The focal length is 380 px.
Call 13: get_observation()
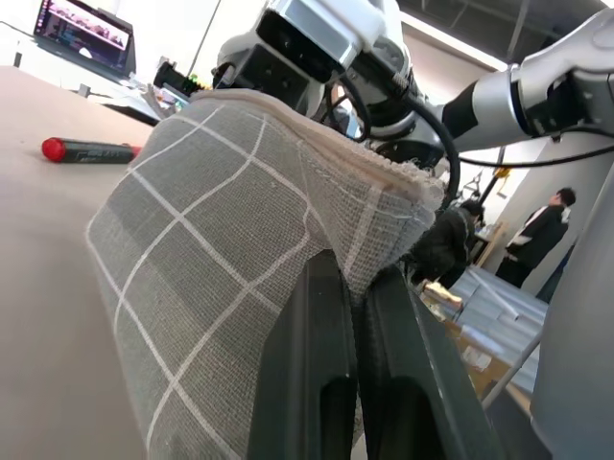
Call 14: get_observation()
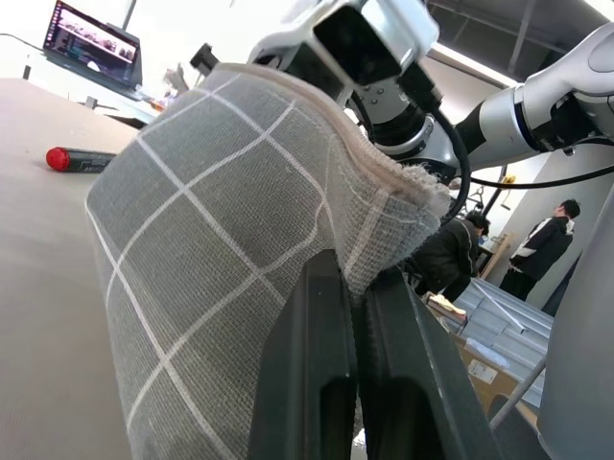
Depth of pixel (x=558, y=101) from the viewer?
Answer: 30.2 cm
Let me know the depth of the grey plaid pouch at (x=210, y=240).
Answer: 11.7 cm
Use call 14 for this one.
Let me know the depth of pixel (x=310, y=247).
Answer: 10.3 cm
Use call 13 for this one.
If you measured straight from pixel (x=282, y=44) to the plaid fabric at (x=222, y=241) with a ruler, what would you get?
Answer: 10.2 cm
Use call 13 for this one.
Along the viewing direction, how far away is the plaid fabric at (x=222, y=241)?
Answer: 12.1 cm
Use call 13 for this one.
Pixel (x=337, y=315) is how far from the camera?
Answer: 6.6 cm
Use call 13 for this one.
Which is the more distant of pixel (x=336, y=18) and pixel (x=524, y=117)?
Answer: Pixel (x=524, y=117)
